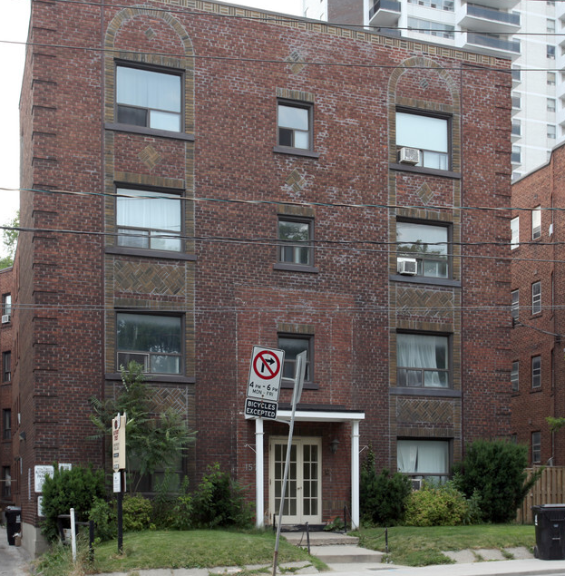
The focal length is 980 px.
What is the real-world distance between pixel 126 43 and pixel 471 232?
10962 millimetres

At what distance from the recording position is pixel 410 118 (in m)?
27.9

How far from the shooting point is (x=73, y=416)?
2301 cm

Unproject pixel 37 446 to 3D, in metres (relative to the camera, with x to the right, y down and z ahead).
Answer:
(-5.65, 3.66, 22.56)

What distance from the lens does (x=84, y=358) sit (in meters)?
23.3

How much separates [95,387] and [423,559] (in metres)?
8.73

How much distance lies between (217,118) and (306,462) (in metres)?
9.18

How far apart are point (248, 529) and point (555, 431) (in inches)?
687

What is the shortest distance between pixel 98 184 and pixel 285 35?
268 inches

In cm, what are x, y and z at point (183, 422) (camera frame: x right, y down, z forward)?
(-237, 322, 2348)

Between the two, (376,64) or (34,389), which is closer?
(34,389)

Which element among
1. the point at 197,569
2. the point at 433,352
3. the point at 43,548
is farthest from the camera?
the point at 433,352

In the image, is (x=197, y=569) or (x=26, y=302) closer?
(x=197, y=569)

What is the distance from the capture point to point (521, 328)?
3862 cm

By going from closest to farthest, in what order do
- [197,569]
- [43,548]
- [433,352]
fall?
[197,569] < [43,548] < [433,352]

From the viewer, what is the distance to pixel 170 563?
1767 cm

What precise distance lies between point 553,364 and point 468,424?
999 cm

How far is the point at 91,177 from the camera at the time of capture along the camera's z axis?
23.8 metres

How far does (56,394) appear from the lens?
22845mm

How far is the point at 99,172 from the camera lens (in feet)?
78.5

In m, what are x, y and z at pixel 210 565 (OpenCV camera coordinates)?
(-1.30, 5.02, 17.81)

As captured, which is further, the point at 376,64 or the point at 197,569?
the point at 376,64

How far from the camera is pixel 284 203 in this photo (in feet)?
84.4
